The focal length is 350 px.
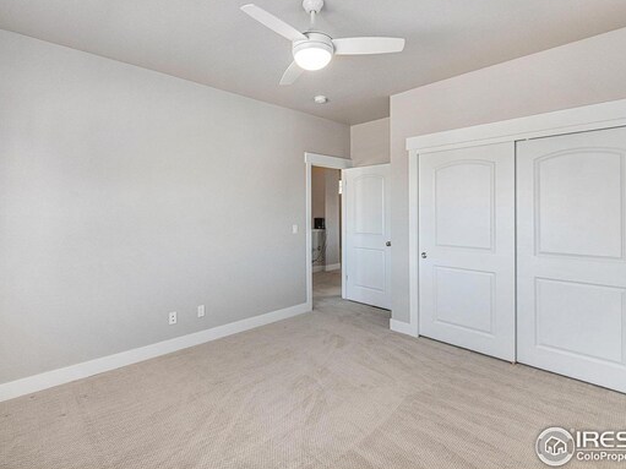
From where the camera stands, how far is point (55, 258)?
2588 mm

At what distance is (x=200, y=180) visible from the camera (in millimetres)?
3497

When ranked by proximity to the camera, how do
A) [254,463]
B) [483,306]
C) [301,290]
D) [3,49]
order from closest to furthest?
1. [254,463]
2. [3,49]
3. [483,306]
4. [301,290]

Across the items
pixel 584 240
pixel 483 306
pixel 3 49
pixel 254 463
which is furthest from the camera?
pixel 483 306

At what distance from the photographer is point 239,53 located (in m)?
2.78

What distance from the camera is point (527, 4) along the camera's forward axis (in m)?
2.23

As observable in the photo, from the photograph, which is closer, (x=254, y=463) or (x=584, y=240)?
(x=254, y=463)

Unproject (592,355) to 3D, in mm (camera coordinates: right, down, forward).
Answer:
(2097, 912, 2784)

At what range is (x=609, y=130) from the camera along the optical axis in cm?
267

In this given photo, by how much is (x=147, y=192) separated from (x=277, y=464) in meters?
2.42

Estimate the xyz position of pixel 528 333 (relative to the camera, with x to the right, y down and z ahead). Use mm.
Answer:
(1821, 840, 3102)

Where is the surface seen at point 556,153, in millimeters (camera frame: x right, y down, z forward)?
(1937, -649, 2898)

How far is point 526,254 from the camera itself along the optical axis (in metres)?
3.09

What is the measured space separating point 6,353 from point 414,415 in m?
2.86

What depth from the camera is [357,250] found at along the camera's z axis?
517 centimetres

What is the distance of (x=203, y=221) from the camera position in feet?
11.6

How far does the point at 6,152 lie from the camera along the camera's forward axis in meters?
2.36

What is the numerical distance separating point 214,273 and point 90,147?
1.64 m

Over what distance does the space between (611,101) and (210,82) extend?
333cm

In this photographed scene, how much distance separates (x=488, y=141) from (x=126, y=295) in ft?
11.5

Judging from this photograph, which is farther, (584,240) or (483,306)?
(483,306)

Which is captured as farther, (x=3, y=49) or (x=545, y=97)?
(x=545, y=97)

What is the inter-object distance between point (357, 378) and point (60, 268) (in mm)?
2475
